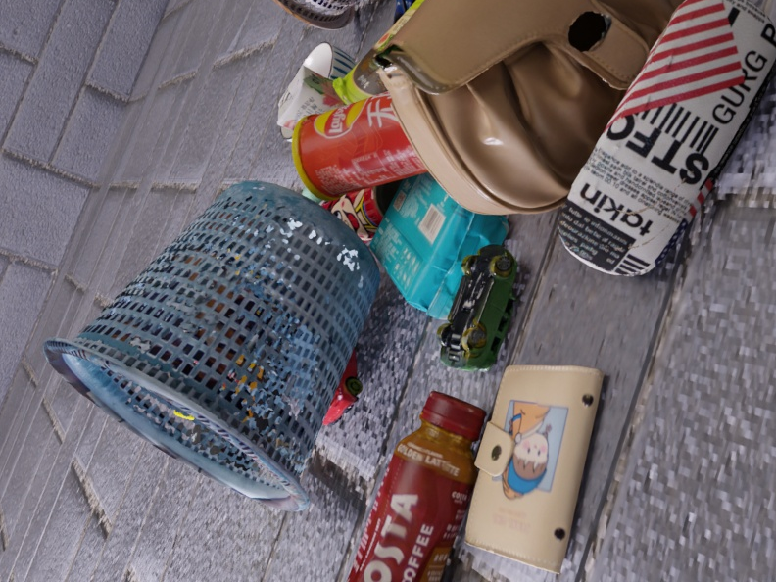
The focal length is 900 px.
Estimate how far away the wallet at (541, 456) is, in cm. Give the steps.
Edges: (552, 365), (510, 559)
True span ~ 11.9 cm
Apparent span = sqrt((552 - 510)**2 + (559 - 365)**2) = 198 px
Depth = focal length * true span / apparent span = 900 * 11.9 / 198 = 54.1 cm
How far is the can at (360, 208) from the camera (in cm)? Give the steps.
Edges: (399, 182), (355, 233)
True span ~ 6.2 cm
Apparent span = sqrt((399 - 355)**2 + (233 - 182)**2) = 67 px
Depth = focal length * true span / apparent span = 900 * 6.2 / 67 = 83.3 cm
